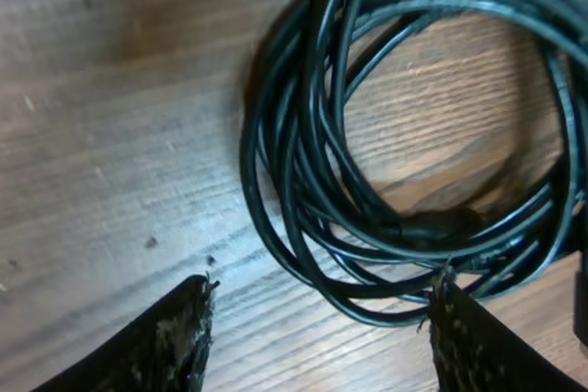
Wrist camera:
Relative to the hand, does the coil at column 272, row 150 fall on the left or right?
left
